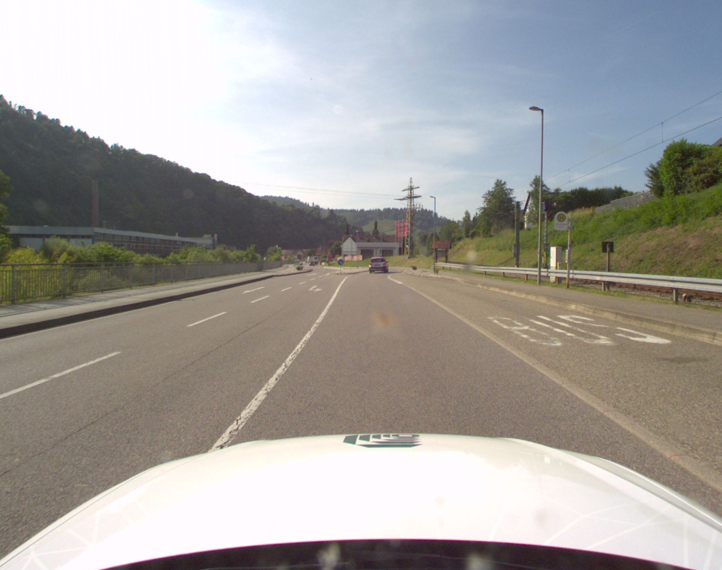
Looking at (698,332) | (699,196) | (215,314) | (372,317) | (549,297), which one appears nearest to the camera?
(698,332)

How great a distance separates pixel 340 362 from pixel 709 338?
20.6ft

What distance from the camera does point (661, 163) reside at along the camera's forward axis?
1596 inches

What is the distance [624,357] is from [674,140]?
40.5 meters

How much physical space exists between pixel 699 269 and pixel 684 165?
16907 millimetres

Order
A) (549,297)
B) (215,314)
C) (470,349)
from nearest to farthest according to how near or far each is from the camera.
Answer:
(470,349)
(215,314)
(549,297)

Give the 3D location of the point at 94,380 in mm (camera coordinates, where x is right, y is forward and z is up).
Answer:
(-3453, 6244, -1219)

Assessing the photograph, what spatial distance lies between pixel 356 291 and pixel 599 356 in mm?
14366

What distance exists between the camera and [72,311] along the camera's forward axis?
13046mm

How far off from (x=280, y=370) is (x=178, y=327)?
531 centimetres

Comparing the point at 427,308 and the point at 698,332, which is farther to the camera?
the point at 427,308

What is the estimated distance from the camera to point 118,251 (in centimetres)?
7787

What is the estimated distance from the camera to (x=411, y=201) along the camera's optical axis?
76448mm

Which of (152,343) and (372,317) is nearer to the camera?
(152,343)

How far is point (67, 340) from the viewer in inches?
373

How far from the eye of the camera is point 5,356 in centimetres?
785

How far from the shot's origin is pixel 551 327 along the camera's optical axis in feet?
31.2

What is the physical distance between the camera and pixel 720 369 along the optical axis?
589cm

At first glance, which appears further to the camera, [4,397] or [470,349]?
[470,349]

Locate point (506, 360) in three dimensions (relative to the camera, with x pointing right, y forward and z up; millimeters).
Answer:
(2154, 6839, -1082)

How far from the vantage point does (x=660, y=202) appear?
35.2 metres

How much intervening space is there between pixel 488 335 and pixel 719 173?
119 ft

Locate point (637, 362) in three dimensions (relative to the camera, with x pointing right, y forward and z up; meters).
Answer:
(3.79, 6.32, -1.04)
